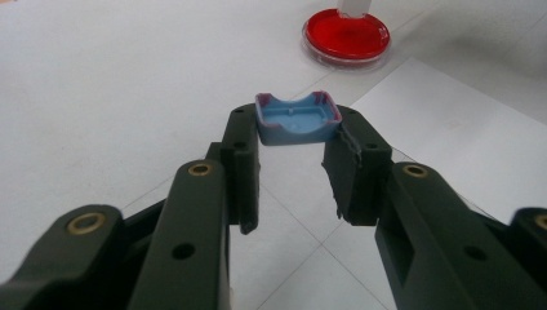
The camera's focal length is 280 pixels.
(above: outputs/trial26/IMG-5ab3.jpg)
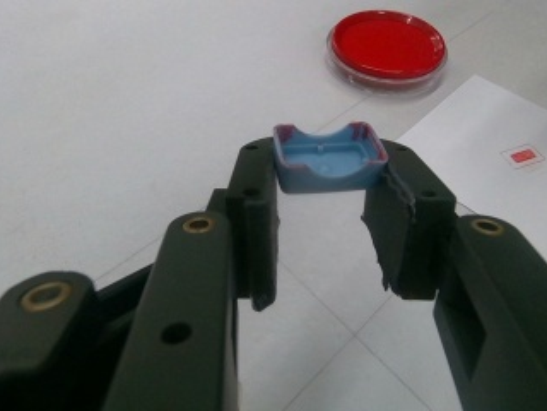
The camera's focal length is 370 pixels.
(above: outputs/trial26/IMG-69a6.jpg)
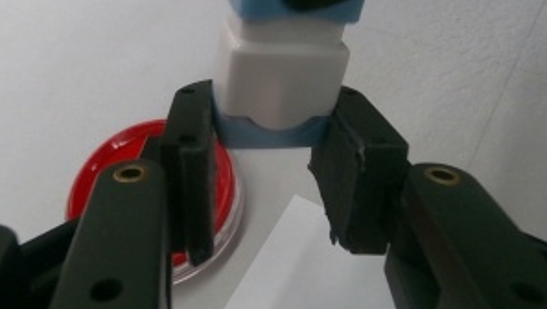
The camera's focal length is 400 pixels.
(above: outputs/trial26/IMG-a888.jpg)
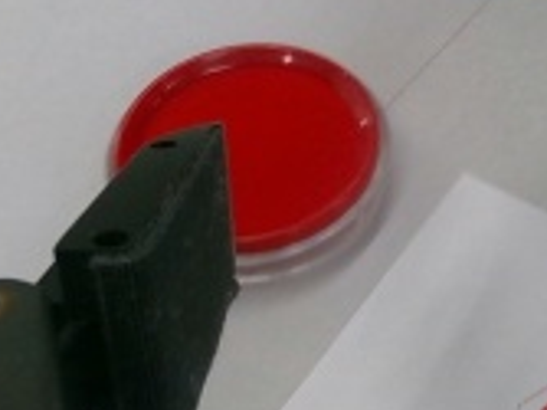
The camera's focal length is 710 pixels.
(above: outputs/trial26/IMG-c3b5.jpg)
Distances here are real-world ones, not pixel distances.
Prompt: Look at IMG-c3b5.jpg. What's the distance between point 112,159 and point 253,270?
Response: Roughly 5.1 centimeters.

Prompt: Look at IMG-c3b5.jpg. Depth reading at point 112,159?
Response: Roughly 20.8 centimeters.

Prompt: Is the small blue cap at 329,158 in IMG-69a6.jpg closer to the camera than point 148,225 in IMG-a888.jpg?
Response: No.

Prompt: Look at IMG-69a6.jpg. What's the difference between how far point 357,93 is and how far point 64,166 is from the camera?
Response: Roughly 3.1 centimeters.

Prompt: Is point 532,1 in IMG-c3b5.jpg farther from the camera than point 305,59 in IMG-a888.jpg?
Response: Yes.

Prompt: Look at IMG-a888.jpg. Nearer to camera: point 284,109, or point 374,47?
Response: Point 284,109.

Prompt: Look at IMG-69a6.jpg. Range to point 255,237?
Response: Roughly 7.7 centimeters.

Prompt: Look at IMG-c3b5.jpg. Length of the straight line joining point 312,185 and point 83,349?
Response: Roughly 12.2 centimeters.

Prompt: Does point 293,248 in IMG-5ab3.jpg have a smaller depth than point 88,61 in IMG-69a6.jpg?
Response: Yes.

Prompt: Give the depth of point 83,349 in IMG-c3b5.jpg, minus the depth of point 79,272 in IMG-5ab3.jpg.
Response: 3.5 centimeters.

